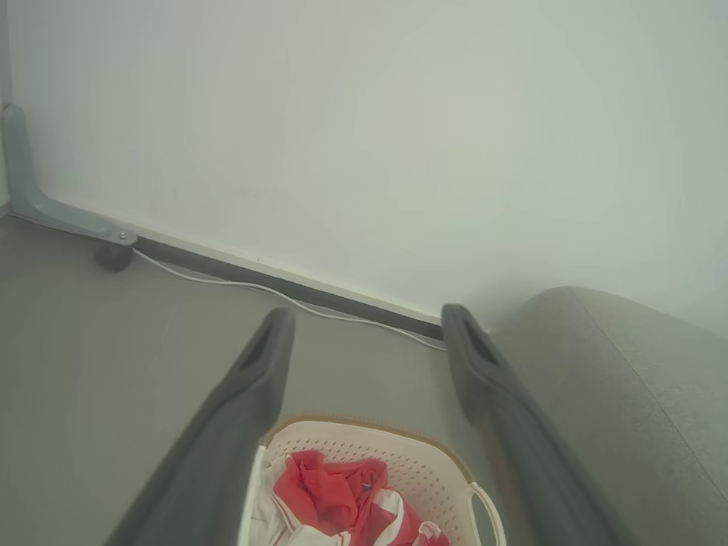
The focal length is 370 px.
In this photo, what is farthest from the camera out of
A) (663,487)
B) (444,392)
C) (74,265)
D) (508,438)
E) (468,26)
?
(444,392)

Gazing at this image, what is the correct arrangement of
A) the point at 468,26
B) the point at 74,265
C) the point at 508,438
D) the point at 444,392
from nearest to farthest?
the point at 508,438, the point at 468,26, the point at 74,265, the point at 444,392

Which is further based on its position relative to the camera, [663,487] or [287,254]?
[287,254]

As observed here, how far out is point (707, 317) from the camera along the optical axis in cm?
94.8

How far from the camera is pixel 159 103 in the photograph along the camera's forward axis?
61.2cm

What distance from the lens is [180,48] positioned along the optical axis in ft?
1.855

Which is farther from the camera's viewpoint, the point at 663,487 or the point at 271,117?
the point at 271,117

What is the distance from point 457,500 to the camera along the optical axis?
48.1cm

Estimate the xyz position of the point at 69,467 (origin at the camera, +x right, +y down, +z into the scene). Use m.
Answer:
(-0.367, 0.242, 0.446)

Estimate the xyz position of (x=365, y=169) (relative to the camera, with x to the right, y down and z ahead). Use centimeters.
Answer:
(0.5, -19.0, 69.0)

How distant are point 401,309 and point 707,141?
0.682 m

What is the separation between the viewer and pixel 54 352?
55.1 cm

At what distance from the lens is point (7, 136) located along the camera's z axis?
58.2 centimetres

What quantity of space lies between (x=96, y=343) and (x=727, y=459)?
0.885 metres

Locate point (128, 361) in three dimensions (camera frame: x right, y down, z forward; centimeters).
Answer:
(-37.4, 14.0, 58.8)

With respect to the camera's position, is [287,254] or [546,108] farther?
[287,254]

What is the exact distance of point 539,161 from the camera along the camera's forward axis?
0.683 m

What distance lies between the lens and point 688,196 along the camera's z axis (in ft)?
2.372

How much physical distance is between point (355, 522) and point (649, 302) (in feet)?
2.973

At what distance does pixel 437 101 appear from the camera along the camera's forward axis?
62.0 cm

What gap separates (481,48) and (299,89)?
0.958 feet

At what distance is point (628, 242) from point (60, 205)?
1147 mm

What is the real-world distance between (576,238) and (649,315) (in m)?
0.213
